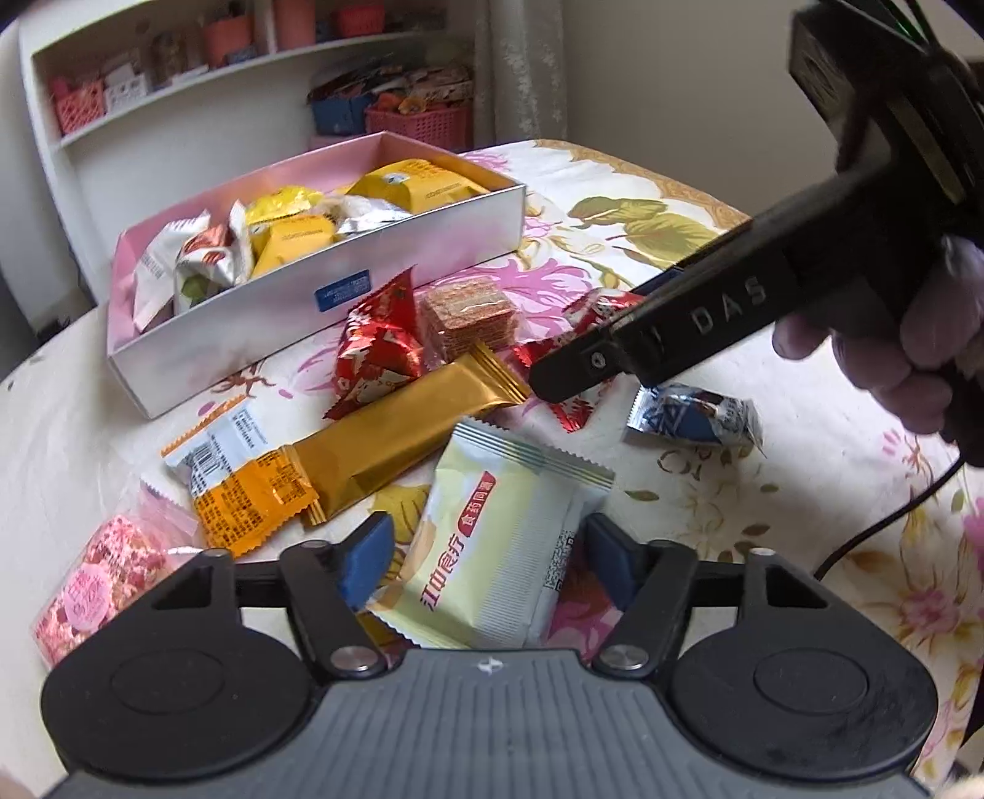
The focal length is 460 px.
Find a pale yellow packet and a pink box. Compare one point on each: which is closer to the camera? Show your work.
Pale yellow packet: at (480, 578), depth ≈ 13.7 cm
Pink box: at (162, 367), depth ≈ 18.1 cm
Comparison: 13.7 < 18.1
Closer to the camera: pale yellow packet
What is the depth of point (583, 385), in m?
0.152
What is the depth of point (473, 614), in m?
0.131
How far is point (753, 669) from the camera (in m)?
0.051
